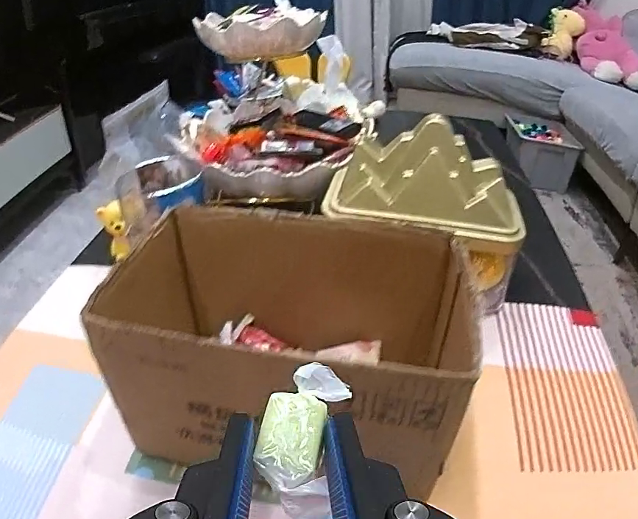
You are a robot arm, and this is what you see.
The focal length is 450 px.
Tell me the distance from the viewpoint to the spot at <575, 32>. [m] Around 1.924 m.
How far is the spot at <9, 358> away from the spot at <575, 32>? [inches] roughly 104.2 in
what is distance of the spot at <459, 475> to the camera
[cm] It's about 31.1 cm away.
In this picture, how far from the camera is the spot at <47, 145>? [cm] Maybe 143.4 cm.
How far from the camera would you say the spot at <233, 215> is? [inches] The spot at <233, 215> sits about 13.7 in away.
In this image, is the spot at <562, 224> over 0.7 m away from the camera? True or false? true
